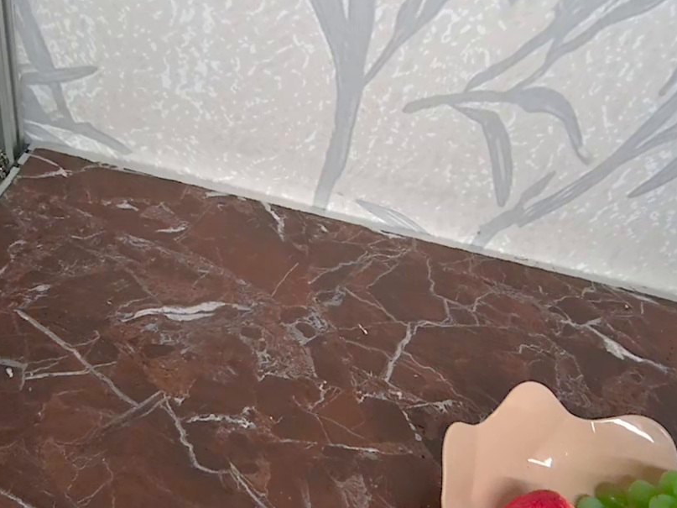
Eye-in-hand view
[request] How far is it from point <184, 80> over to point <33, 215>? I need it in mm.
[reply] I get 216 mm.
[request] Which is further off, point <18, 117> or point <534, 395>?
[reply] Point <18, 117>.
[request] I need to know which of point <184, 80> and point <630, 192> is farther from the camera.
[reply] Point <630, 192>, it's more distant.
[request] Distance from point <201, 368> to point <18, 117>? I need it in mm.
[reply] ~383 mm
[request] Tell me if point <201, 368> is beyond 1000 mm from the camera. Answer yes or no.
[reply] no
[request] Tell me the distance between point <20, 249> and point <630, 192>. I need it in mm.
[reply] approx 669 mm
[request] How far is point <20, 249> from me, looking through this camera? I need it in mm.
[reply] Around 502 mm.
[request] From the camera, how far is point <33, 215>? I need it in mm.
[reply] 538 mm, roughly.
